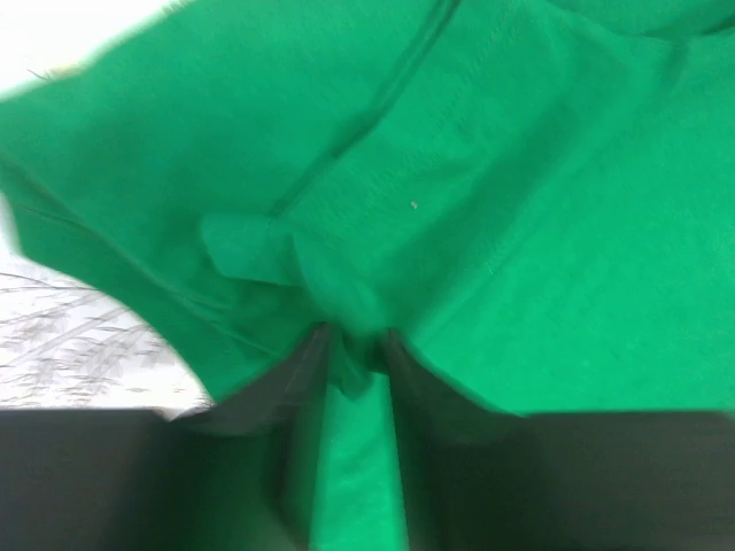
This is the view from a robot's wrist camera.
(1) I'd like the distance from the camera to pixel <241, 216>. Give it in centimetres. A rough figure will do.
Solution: 16 cm
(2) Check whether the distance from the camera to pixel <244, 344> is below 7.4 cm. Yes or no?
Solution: No
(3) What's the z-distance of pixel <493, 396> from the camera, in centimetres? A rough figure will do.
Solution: 22 cm
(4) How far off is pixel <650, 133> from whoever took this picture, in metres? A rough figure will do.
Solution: 0.19 m
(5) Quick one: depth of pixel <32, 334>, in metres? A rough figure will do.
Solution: 0.17 m
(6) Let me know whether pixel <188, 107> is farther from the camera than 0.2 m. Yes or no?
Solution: No
